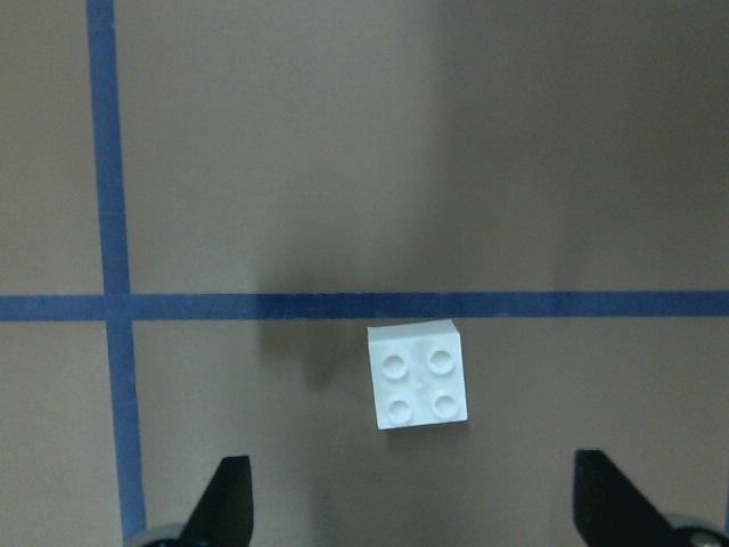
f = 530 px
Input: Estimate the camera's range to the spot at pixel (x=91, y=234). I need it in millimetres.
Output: 195 millimetres.
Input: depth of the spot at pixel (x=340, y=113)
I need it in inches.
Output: 7.5 inches.
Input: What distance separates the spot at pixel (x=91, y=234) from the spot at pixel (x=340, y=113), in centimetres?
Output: 10.2 centimetres.
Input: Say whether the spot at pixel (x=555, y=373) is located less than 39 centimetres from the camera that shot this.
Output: Yes.
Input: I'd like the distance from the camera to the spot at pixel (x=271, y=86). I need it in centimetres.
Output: 18.9 centimetres.
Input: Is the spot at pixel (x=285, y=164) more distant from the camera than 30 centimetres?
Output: No.
